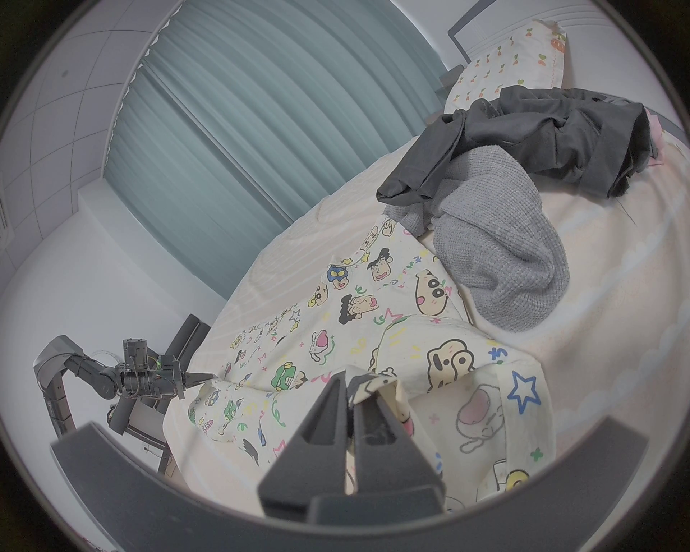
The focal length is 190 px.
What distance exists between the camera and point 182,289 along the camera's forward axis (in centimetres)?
190.4

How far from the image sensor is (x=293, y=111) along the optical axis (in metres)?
1.024

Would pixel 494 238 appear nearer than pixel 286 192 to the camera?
Yes

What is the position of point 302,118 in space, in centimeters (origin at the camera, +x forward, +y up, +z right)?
(105.8, 112.8, -29.8)

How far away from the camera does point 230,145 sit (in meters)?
1.154

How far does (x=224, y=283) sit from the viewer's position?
215.0 cm

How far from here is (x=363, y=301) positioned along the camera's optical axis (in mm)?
247

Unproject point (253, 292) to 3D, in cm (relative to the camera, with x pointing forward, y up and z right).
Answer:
(72.9, -6.5, -38.2)

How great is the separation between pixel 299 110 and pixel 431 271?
1.499 meters

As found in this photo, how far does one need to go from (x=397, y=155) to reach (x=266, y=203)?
45.87 inches

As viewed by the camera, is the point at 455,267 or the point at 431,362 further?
the point at 455,267

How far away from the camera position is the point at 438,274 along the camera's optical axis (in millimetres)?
171

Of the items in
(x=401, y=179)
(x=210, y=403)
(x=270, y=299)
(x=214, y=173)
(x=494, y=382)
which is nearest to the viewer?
(x=494, y=382)

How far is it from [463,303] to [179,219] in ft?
8.041

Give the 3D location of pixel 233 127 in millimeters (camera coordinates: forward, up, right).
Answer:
(1067, 1163, -868)

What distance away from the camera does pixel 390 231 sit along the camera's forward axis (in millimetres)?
273

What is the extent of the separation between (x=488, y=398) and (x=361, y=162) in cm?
149.3

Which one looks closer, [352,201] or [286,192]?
[352,201]

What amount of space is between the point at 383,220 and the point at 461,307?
20.4cm

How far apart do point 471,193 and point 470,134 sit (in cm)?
8.2

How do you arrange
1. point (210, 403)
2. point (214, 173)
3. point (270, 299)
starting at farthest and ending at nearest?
point (214, 173) → point (270, 299) → point (210, 403)

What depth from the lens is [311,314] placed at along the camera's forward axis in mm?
298

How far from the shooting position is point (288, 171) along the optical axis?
1.314 metres
